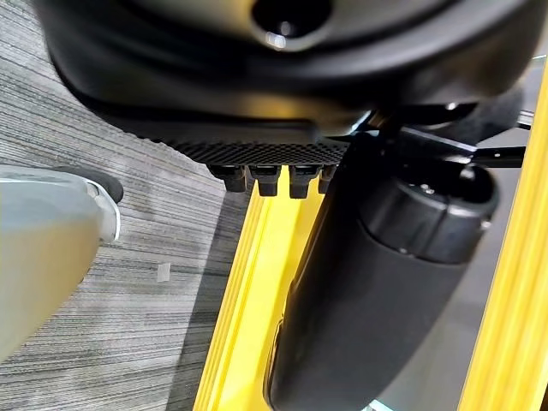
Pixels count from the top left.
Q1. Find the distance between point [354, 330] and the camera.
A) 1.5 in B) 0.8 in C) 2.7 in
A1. C)

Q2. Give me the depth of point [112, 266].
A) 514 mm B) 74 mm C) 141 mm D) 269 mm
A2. A)

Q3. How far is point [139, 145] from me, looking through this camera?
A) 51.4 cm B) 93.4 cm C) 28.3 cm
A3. A)

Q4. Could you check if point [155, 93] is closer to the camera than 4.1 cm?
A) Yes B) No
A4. B)

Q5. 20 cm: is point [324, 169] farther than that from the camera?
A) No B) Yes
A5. A)

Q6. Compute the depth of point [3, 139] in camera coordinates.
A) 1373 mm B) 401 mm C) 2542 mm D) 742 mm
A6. B)

